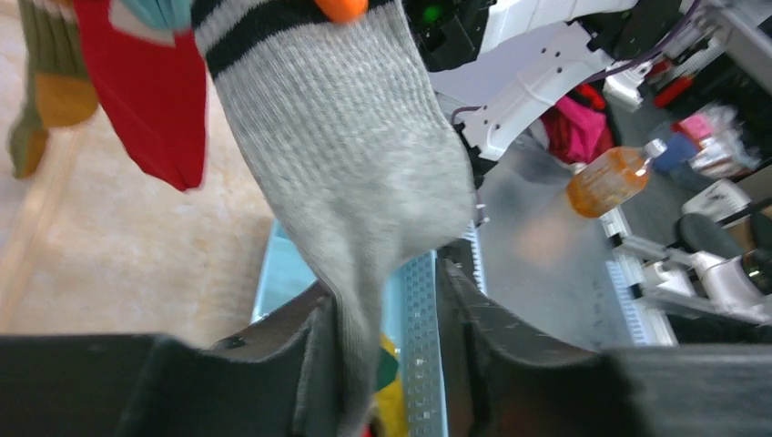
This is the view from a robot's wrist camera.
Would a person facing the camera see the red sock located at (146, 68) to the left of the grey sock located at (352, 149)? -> no
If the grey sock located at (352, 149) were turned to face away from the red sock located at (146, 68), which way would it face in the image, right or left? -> right
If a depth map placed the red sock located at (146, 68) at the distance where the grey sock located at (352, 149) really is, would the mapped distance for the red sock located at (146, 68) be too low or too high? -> too low
